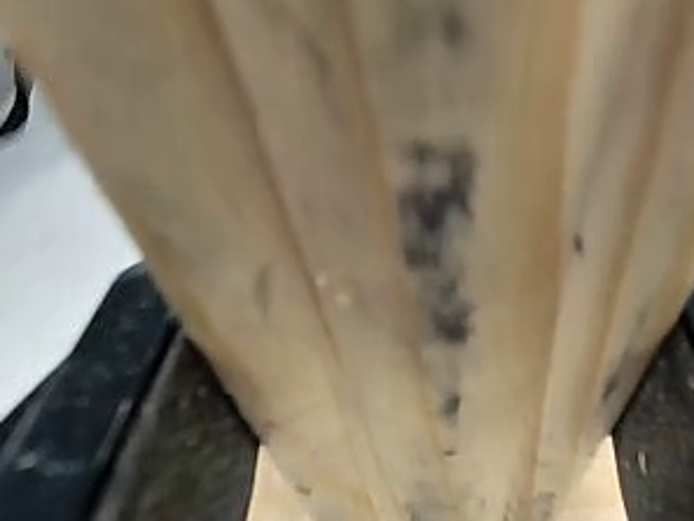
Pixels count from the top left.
Q1. what depth is the spot at (480,57) at
[inches] Digits only.
A1. 1.9

Q2. How much distance separates the camera from the spot at (260,335), in inches? Digits only.
A2. 2.5

Q3. How far into the scene is the spot at (575,323), counting from the camera, in inches? Digits only.
A3. 2.4

Q4. Give me the direct distance from the spot at (260,335) to the spot at (143,314). [inches] Digits only.
A4. 0.5

Q5. How far does the spot at (178,407) lie from the point of view of this shot, in inches? Digits only.
A5. 2.5

Q6. What's the depth to the spot at (676,344), in inches? Digits only.
A6. 2.5

